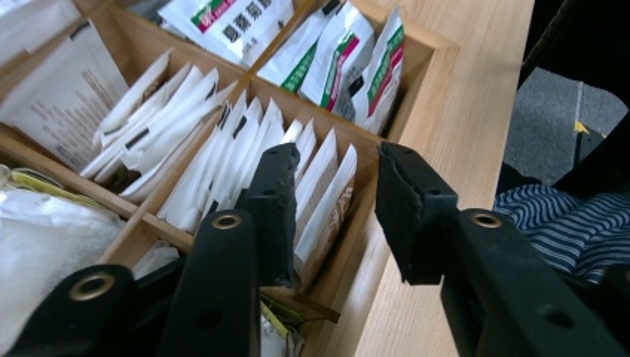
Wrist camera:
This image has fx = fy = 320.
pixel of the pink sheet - Not in view
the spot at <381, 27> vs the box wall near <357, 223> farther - The spot at <381, 27>
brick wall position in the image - No brick wall visible
